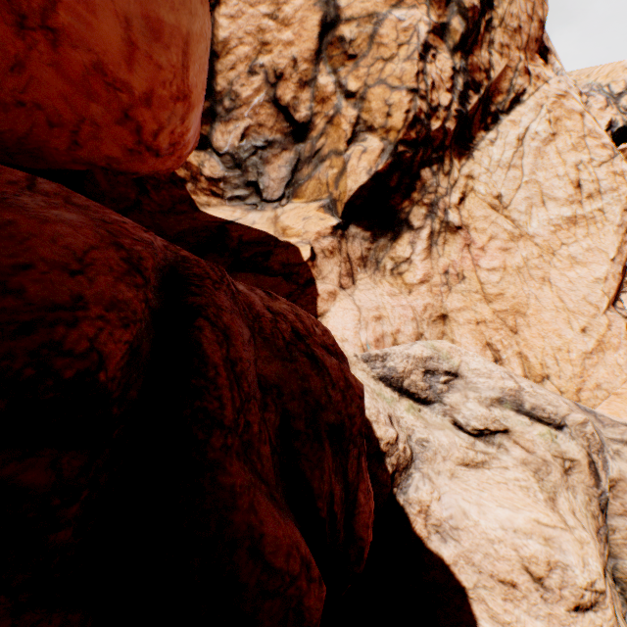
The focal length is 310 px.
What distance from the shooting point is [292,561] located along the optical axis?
227 centimetres

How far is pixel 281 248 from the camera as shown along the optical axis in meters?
11.2

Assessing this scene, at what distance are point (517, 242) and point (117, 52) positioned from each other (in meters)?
15.9

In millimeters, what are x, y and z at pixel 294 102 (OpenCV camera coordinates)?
(-856, -9465, 14055)

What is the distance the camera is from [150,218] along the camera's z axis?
10492mm

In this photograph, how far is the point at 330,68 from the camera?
13500 millimetres

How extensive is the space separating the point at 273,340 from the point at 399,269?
1064 cm

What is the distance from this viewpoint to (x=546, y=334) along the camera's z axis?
12.9m

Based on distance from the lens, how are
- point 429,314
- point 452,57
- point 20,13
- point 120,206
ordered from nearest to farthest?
1. point 20,13
2. point 120,206
3. point 429,314
4. point 452,57

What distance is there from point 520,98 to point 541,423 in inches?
665

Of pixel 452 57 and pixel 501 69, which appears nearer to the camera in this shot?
pixel 452 57

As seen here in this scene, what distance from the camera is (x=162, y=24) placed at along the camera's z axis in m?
4.34

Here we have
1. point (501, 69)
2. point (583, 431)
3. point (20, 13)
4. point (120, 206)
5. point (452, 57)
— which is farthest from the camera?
point (501, 69)

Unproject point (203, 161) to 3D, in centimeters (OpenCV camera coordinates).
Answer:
(-493, -681, 1402)

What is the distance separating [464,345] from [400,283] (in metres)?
3.48

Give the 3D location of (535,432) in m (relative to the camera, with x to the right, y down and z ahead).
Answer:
(4.99, 2.68, 7.05)

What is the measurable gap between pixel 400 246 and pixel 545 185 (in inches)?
329

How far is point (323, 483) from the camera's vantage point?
312cm

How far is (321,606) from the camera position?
7.72ft

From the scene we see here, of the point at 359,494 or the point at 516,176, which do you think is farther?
the point at 516,176

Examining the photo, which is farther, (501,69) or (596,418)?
(501,69)

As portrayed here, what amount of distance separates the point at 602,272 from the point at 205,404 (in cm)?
1839

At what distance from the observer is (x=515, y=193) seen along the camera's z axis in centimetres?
1520
